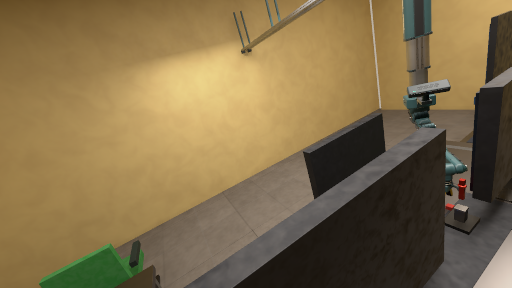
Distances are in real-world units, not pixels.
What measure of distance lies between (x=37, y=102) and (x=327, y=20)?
5393mm

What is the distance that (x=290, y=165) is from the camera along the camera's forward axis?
409.2 centimetres

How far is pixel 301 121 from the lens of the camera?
4.535 metres

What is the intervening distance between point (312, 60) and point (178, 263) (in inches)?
179.83

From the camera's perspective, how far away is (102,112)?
2848 mm

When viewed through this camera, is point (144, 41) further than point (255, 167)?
No

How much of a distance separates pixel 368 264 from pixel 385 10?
6.041m

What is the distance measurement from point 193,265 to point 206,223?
2.432ft

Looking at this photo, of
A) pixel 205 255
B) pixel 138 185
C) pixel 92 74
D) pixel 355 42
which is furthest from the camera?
pixel 355 42

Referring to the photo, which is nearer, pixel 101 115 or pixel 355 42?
pixel 101 115

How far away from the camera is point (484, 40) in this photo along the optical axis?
350.8cm

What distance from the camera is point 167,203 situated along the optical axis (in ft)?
11.373

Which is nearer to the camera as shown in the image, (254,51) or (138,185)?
(138,185)

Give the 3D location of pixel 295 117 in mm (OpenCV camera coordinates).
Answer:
(910, -611, 4439)

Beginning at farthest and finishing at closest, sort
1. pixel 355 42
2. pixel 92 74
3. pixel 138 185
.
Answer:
1. pixel 355 42
2. pixel 138 185
3. pixel 92 74

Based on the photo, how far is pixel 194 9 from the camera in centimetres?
317.5

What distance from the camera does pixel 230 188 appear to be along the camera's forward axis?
12.920ft

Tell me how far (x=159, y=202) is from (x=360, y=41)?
5963 mm

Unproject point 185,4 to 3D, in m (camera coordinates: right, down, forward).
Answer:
(-1.137, -2.250, 3.106)

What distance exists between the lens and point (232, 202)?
3444mm

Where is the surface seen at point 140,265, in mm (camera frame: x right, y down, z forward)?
(-1220, 1284, 2035)

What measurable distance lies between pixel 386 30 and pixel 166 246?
655.1 cm

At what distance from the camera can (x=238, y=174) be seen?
157.99 inches
